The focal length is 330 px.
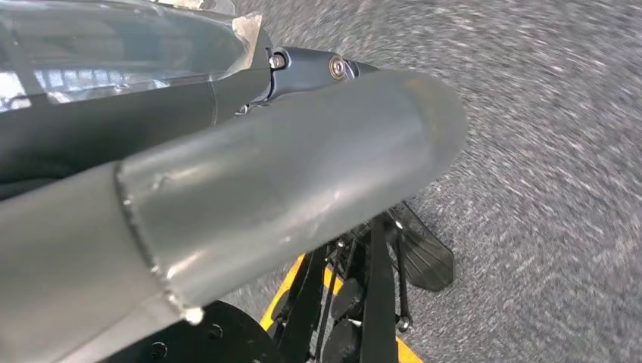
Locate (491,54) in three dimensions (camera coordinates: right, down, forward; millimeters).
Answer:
(260, -198, 493)

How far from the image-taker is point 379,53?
0.600 metres

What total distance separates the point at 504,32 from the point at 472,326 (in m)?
0.500

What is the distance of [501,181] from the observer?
0.522m

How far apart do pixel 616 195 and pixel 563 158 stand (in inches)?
3.08

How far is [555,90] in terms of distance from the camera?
45.5 centimetres

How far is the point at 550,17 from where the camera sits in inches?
17.38

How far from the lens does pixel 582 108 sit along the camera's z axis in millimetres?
441

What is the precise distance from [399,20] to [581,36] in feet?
0.869

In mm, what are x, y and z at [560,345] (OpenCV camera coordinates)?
(383, 258, 517)

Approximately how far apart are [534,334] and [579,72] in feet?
1.351

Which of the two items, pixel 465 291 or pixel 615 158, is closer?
pixel 615 158

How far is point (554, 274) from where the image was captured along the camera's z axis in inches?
19.77

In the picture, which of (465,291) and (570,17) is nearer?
(570,17)

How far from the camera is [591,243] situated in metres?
0.465

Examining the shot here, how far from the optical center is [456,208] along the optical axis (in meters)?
0.572

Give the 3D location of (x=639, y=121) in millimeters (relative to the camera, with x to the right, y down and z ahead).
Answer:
(403, -79, 410)

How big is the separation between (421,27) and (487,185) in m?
0.285

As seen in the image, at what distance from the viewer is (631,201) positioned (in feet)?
1.410

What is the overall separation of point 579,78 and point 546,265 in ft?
0.915
